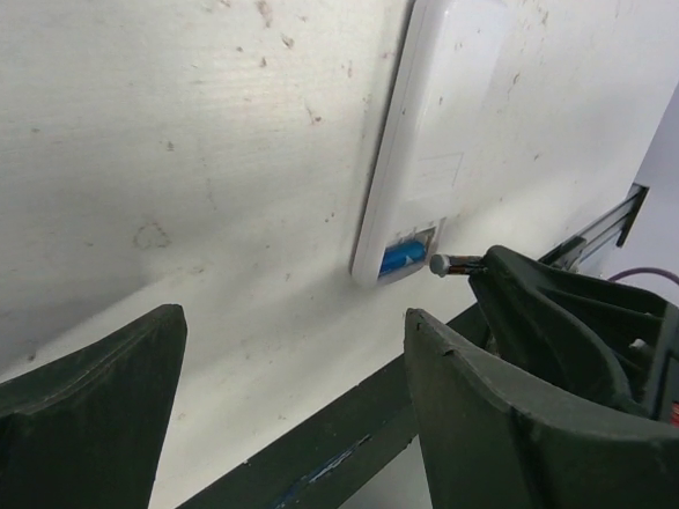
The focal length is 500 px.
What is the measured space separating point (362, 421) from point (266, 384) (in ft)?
0.419

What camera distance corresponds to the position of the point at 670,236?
2.269ft

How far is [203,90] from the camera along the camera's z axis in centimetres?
14.4

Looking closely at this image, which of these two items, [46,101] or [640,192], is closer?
[46,101]

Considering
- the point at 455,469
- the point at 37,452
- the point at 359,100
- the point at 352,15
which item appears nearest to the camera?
the point at 37,452

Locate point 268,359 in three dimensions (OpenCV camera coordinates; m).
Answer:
(-0.033, 0.048, 0.228)

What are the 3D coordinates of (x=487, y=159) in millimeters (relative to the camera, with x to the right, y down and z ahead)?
(88, -57, 304)

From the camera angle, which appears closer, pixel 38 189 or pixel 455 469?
pixel 455 469

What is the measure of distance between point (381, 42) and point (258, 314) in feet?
0.386

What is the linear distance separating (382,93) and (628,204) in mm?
609

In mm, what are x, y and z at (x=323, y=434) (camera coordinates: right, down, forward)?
(-10, 111, 307)

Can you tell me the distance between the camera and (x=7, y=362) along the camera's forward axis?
0.135m

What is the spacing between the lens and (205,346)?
0.632ft

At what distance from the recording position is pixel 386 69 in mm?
200

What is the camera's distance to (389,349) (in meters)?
0.324

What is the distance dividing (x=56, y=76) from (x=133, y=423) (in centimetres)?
8.2

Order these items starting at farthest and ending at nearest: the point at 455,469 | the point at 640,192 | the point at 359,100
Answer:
the point at 640,192
the point at 359,100
the point at 455,469

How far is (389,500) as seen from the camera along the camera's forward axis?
0.467 metres

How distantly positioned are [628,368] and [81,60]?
7.59 inches

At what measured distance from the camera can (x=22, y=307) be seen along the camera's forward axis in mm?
131

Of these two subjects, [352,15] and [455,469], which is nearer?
[455,469]

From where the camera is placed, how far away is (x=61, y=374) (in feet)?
0.285

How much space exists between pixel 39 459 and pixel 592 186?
0.533m
